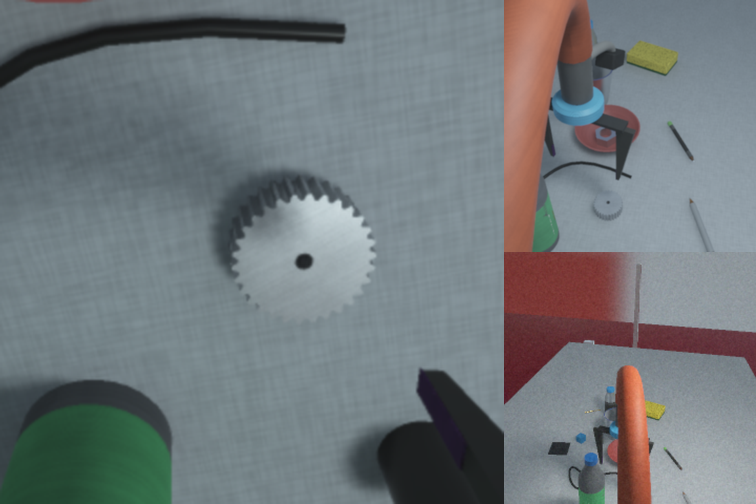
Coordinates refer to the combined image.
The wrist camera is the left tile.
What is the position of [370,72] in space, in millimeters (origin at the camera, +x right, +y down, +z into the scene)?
(39, -60, 216)

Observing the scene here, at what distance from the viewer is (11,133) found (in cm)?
21.3

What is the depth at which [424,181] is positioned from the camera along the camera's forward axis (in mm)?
236

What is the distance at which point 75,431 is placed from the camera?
233mm

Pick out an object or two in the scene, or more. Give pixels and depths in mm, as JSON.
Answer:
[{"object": "gear", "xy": [291, 232], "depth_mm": 219}]

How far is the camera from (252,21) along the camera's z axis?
0.20 m

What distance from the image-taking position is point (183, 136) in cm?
21.9

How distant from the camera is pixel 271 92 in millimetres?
216

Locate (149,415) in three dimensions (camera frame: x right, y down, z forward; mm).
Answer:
(-41, 63, 258)

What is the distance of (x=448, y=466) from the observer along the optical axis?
0.26 metres

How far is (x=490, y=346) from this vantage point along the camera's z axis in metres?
0.27
